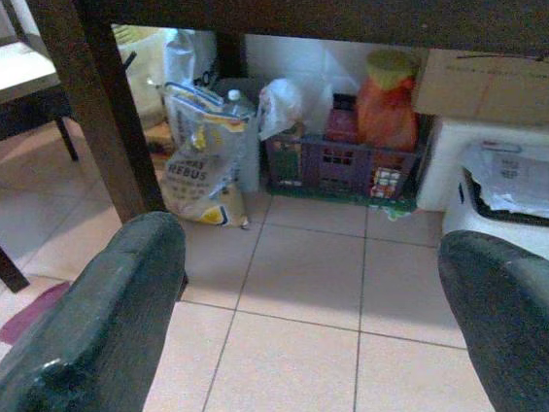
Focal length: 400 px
- From the camera's viewpoint, is pixel (x=278, y=17) closer in than pixel (x=83, y=275)?
- nope
- What's the camera depth reading for pixel (x=70, y=258) in inches?
- 39.7 in
- Depth-wise, which is further back, pixel (x=225, y=176) or pixel (x=356, y=318)?
- pixel (x=225, y=176)
- Looking at this photo, what's the depth of pixel (x=35, y=5) in inches?
- 18.8 in
